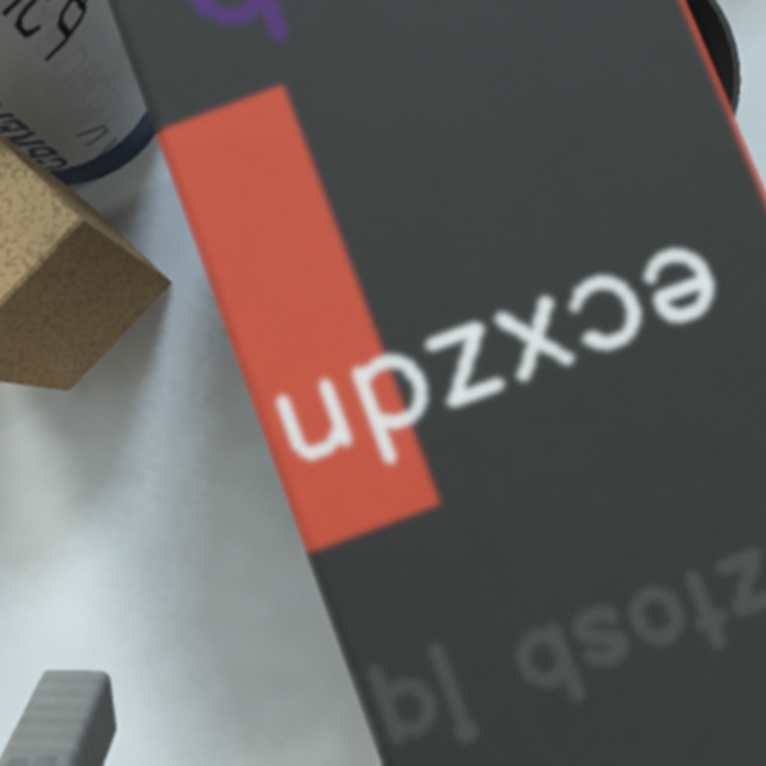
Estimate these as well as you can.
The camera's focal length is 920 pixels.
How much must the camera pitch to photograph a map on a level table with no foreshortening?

3 degrees

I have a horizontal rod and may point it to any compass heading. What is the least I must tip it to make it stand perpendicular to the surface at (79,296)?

0 degrees

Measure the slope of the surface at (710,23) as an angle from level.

88 degrees

